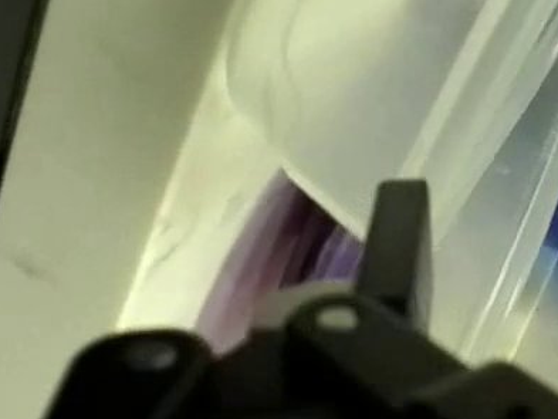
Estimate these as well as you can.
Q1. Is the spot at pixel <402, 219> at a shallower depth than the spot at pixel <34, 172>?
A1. Yes.

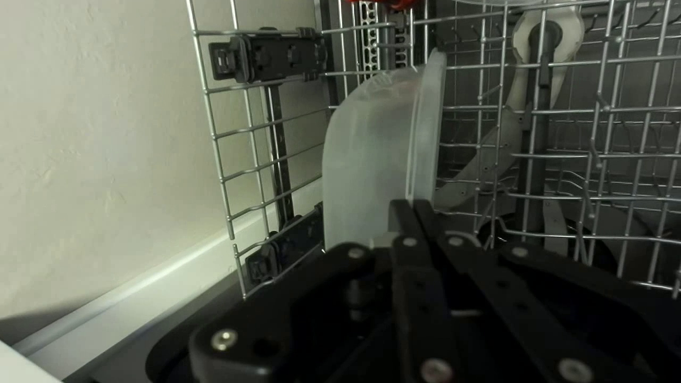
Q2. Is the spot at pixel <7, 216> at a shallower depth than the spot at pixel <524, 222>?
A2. Yes.

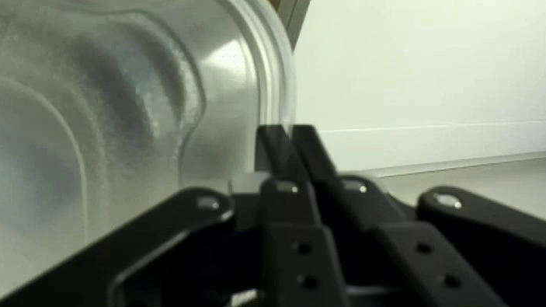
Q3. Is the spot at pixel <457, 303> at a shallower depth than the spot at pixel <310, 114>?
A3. Yes.

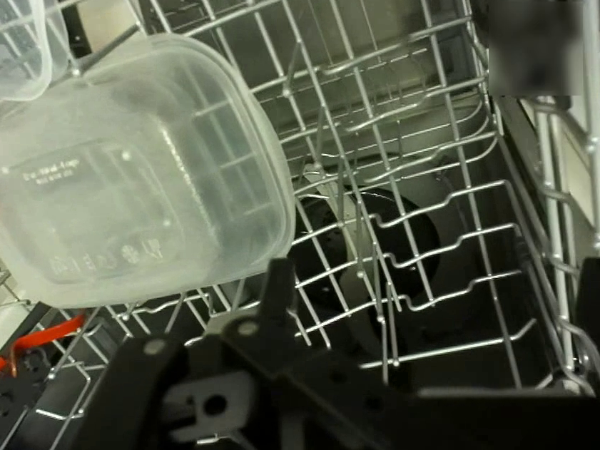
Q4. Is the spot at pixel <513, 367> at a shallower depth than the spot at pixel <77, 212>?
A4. No.

